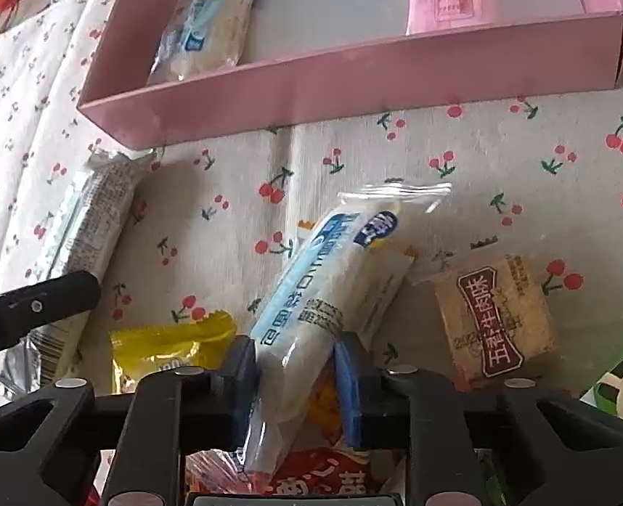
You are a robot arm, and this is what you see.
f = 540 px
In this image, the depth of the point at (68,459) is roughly 7.2 centimetres.
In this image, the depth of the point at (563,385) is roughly 16.5 centimetres.
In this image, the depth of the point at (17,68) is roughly 38.3 centimetres.
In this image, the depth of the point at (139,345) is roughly 20.3 centimetres.
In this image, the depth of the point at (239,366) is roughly 11.3 centimetres.
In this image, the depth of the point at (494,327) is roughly 16.3 centimetres.
